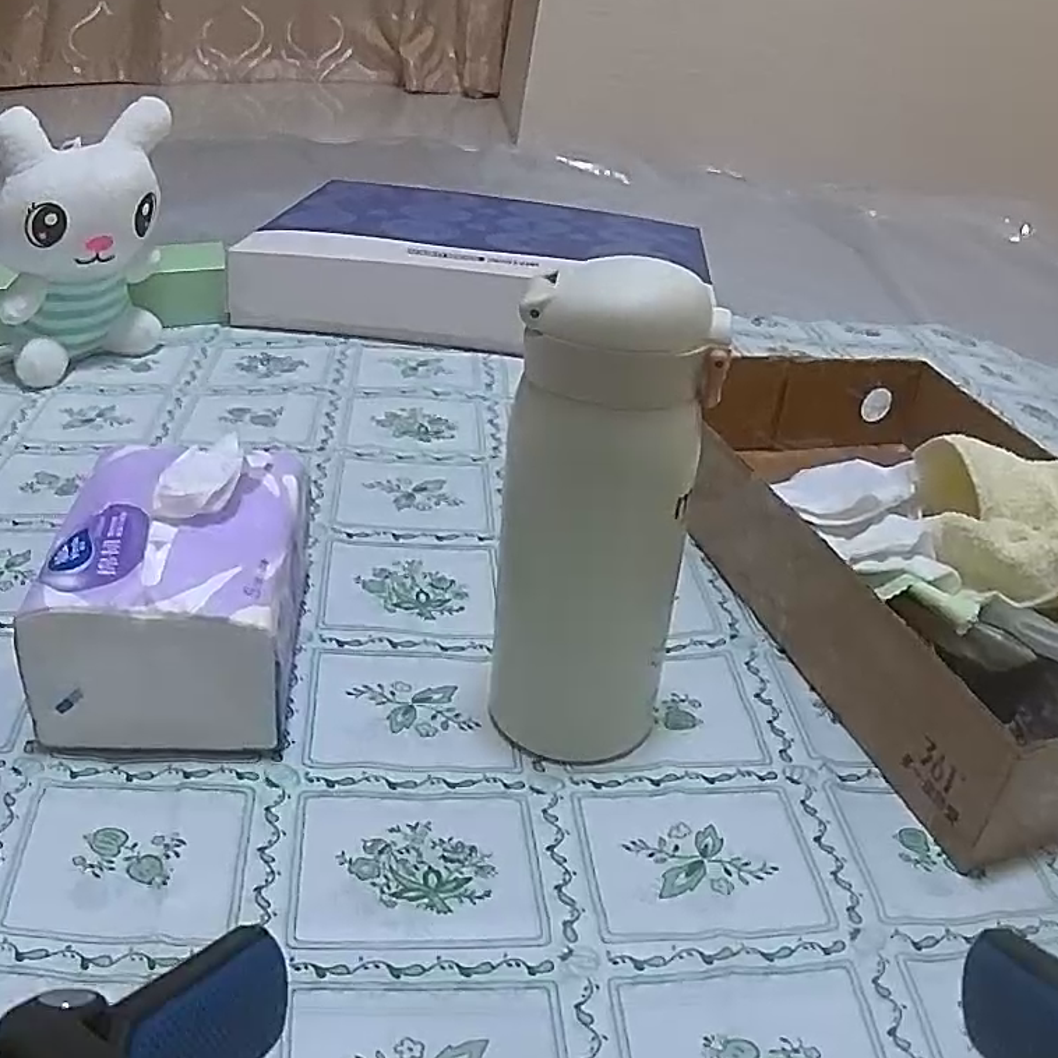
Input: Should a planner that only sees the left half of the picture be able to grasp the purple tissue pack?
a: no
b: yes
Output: b
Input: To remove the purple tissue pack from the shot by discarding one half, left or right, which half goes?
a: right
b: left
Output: b
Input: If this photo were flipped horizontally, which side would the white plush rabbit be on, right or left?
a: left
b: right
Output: b
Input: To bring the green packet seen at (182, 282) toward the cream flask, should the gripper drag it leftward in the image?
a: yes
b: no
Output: b
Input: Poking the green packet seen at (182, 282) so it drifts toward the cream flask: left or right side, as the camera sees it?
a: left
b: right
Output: a
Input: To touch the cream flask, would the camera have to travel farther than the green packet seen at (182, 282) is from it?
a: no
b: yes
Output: a
